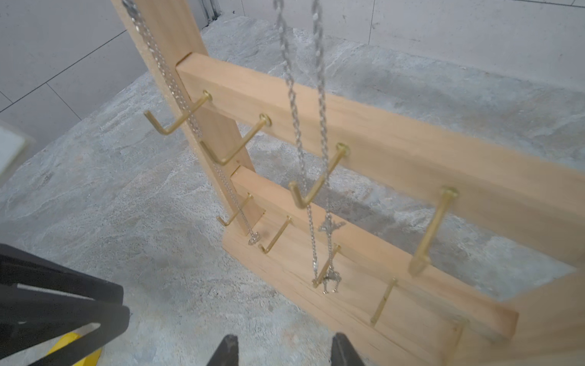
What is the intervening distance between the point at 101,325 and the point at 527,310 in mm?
241

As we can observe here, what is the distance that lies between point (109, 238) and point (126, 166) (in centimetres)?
11.2

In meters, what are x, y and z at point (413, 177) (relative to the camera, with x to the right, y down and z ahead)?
(0.042, -0.002, 0.093)

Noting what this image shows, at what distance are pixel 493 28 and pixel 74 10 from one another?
2.210 ft

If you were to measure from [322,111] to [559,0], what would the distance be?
1.330 ft

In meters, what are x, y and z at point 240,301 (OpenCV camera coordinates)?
(-0.052, 0.110, 0.250)

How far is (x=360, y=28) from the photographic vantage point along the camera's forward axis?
0.47m

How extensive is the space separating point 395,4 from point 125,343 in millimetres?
545

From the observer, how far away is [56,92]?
481 millimetres

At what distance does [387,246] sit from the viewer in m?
0.17

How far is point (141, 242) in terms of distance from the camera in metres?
0.30

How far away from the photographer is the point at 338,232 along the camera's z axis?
0.17m

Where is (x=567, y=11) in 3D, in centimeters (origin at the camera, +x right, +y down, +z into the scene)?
(31.6, -18.4, 32.2)

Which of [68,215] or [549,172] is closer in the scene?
[549,172]

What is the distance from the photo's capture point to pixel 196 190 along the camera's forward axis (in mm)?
334

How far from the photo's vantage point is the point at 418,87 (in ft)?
1.25

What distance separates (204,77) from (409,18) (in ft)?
1.34

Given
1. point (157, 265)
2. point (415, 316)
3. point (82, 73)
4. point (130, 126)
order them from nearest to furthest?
point (415, 316), point (157, 265), point (130, 126), point (82, 73)

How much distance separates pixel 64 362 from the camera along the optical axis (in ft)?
0.47

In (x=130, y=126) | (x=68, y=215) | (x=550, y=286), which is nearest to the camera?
(x=550, y=286)

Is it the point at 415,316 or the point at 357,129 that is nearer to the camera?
the point at 357,129

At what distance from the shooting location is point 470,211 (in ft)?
0.29

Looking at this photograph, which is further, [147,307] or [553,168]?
[147,307]
